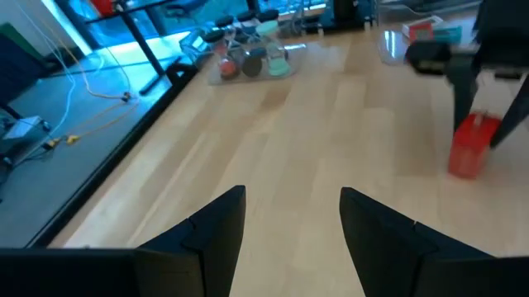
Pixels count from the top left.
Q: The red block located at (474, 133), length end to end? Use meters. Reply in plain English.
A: Physically, the red block located at (474, 133) is about 0.07 m in length.
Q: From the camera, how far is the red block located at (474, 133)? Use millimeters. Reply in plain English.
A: Looking through the camera, the red block located at (474, 133) is about 262 mm away.
